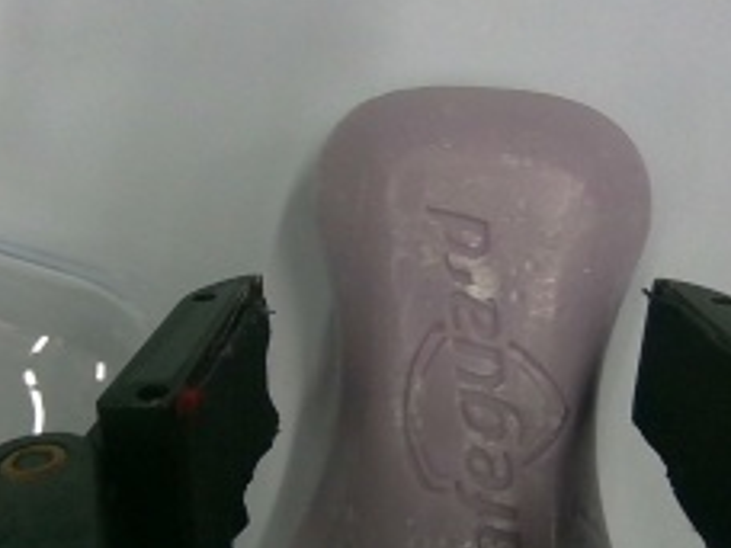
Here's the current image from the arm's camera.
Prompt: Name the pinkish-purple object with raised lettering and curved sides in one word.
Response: Soap

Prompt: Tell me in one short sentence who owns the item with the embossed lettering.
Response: I can't tell from the photo who owns it.

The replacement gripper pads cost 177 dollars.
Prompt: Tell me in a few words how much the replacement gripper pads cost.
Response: 177 dollars

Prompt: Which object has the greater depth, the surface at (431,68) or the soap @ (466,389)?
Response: the surface at (431,68)

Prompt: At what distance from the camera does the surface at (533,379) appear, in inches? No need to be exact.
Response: 3 inches

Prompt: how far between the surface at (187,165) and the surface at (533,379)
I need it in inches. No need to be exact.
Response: 3 inches

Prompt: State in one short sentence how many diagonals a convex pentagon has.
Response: A convex pentagon has five diagonals.

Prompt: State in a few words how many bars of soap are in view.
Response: One bar

